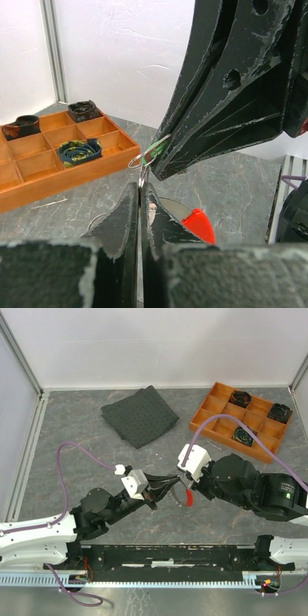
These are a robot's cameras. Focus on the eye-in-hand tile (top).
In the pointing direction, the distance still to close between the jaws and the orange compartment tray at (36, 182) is 21.5 centimetres.
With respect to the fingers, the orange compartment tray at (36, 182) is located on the left.
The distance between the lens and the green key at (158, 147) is 16.2 centimetres.
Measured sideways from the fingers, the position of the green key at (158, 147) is 1.1 centimetres to the right.
